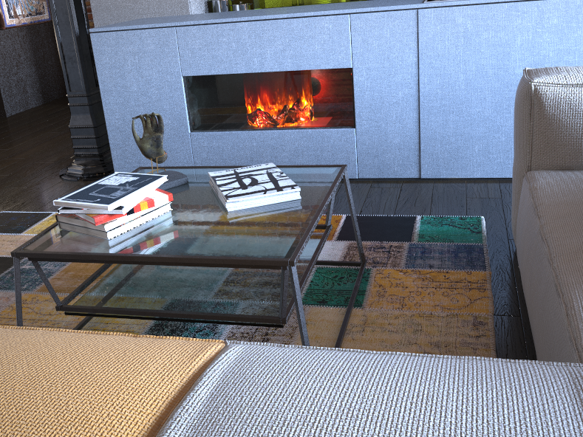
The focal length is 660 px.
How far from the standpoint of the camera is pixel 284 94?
3257mm

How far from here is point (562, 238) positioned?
1603 millimetres

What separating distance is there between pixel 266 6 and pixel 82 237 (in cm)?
441

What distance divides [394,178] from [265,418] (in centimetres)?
242

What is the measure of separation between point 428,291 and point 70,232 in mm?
1134

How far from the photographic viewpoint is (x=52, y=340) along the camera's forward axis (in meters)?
1.31

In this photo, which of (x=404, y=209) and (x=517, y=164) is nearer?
(x=517, y=164)

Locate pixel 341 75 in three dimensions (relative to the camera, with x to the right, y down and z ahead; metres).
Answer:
(0.24, -0.69, 3.16)

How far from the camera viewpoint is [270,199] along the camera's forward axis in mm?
1881

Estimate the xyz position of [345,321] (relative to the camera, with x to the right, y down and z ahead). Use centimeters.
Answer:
(16, 31, 197)

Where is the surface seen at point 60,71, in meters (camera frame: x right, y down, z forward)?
(-2.39, -1.52, 6.67)

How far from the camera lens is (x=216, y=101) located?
3.36m

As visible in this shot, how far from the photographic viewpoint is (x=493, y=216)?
8.97 feet

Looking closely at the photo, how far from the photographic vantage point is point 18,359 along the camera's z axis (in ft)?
3.99

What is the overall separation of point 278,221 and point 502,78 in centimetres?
170

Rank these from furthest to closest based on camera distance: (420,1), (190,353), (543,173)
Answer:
1. (420,1)
2. (543,173)
3. (190,353)

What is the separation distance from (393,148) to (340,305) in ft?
4.30

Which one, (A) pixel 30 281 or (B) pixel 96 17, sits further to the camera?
(B) pixel 96 17

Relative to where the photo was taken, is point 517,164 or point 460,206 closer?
point 517,164

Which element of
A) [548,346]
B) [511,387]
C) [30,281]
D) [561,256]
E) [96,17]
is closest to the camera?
[511,387]

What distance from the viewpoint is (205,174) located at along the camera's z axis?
2.22 meters

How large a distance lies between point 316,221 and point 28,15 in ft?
17.7

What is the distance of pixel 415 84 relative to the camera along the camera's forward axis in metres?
3.08
